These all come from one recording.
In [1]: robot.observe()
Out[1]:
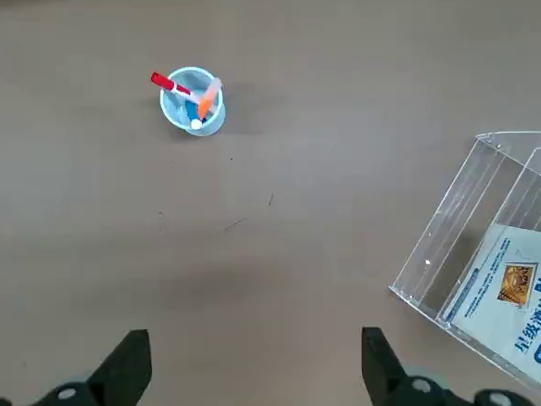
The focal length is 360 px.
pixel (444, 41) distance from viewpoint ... 61.5 centimeters.
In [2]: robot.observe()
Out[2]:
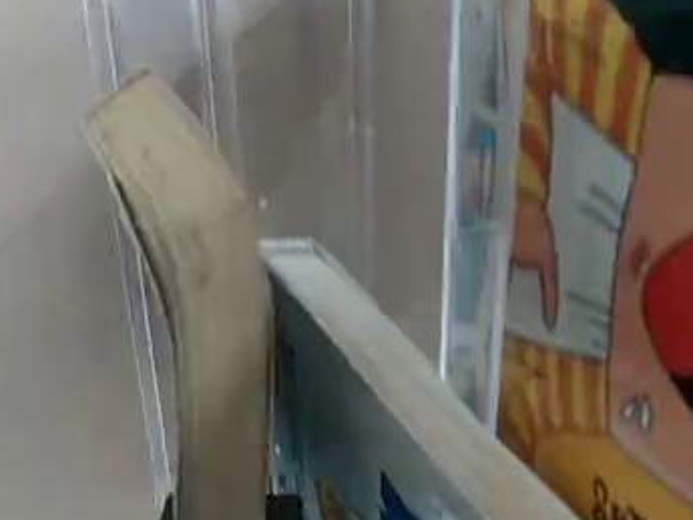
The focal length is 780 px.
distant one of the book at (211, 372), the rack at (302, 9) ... The rack.
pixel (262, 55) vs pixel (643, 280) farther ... Pixel (262, 55).
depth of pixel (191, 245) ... 12.3 centimeters.
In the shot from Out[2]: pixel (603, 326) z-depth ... 13.5 centimeters.
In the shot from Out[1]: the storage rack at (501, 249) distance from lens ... 51.2 centimeters.
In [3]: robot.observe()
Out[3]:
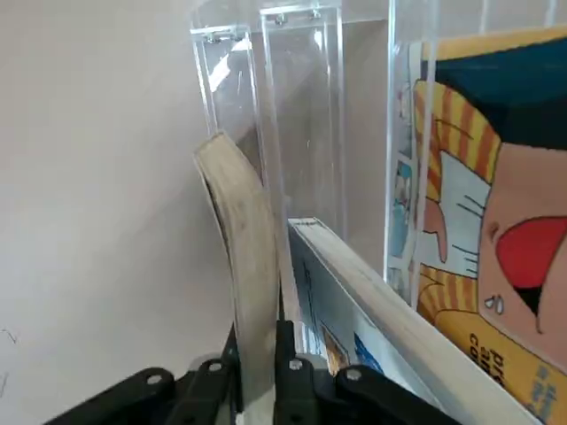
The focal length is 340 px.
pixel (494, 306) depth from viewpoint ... 11.3 centimeters.
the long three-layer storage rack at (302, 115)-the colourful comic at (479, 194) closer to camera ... The colourful comic.
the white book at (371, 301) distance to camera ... 16.2 centimeters.
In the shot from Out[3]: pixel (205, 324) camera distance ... 39.3 centimeters.
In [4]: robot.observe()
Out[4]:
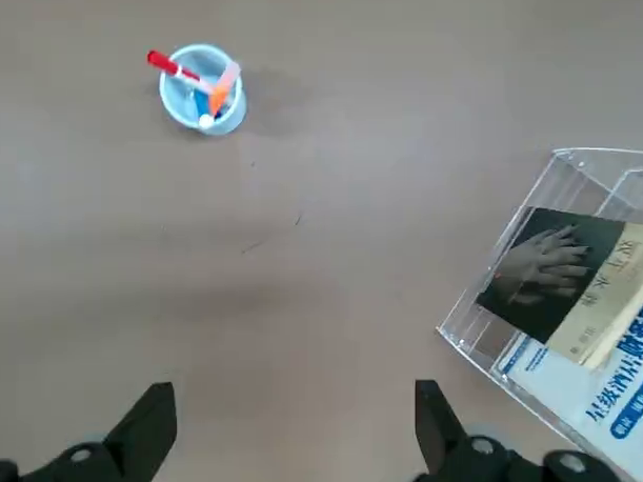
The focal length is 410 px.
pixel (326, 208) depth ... 57.7 centimeters.
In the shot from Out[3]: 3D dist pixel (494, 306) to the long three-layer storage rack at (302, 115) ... 23.6 centimeters.
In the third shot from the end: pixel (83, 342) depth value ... 36.4 centimeters.
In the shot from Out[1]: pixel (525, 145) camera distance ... 62.0 centimeters.
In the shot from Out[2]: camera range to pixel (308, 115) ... 33.4 centimeters.
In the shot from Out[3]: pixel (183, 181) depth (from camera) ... 32.6 centimeters.
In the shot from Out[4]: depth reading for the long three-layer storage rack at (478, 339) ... 61.5 centimeters.
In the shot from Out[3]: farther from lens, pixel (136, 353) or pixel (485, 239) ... Pixel (136, 353).
